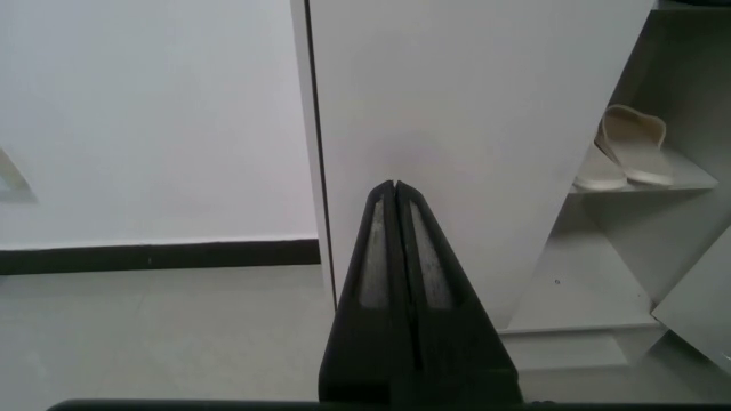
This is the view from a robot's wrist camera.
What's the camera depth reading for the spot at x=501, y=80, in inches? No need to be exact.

11 inches

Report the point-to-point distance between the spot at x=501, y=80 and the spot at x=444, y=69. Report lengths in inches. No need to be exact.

2 inches

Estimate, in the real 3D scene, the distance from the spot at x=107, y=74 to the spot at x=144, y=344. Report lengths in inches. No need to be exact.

17 inches

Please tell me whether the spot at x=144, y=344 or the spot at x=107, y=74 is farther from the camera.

The spot at x=144, y=344

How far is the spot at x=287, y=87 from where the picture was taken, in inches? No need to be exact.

21 inches

